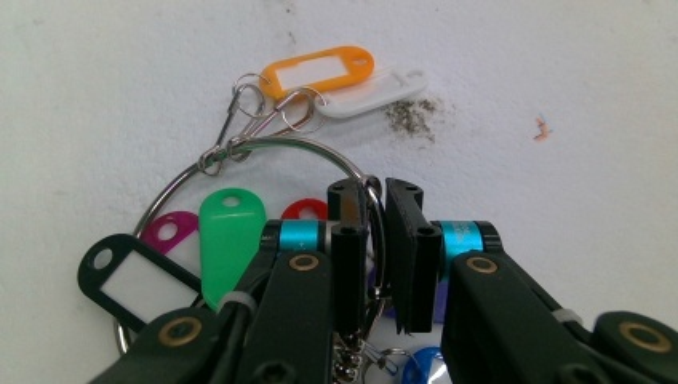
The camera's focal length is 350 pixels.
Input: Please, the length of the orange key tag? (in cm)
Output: 4.7
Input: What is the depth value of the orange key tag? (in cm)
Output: 13.6
